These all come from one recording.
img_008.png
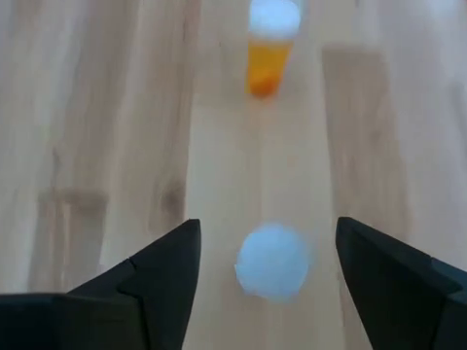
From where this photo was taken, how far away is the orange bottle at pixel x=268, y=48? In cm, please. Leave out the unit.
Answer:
16.3
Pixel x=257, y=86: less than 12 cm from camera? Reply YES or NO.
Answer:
NO.
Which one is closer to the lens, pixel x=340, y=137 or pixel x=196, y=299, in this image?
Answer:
pixel x=196, y=299
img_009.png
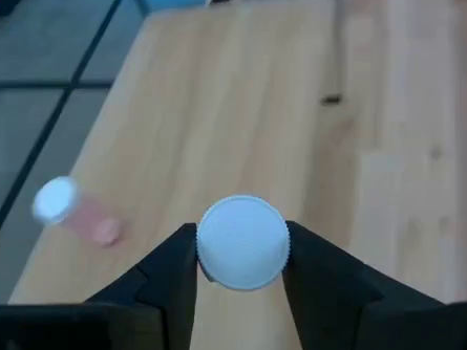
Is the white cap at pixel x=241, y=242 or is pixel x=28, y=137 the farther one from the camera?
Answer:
pixel x=28, y=137
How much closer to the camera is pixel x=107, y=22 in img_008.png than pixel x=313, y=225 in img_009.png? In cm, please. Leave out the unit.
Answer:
13.5
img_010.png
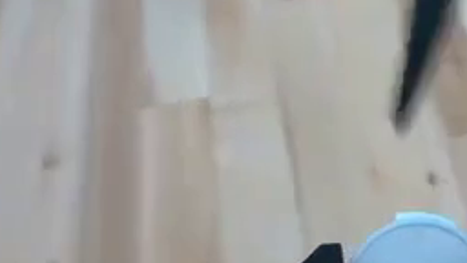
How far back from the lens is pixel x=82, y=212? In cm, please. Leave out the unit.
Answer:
36.2
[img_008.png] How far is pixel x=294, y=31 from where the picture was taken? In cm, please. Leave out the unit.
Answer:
15.3
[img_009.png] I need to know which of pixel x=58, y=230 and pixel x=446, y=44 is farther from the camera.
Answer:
pixel x=446, y=44
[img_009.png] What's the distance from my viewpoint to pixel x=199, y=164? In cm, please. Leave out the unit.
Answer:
25.0
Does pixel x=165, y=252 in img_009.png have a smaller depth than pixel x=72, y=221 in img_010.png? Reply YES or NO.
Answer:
YES.
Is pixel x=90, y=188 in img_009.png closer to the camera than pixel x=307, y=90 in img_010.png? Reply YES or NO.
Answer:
YES.
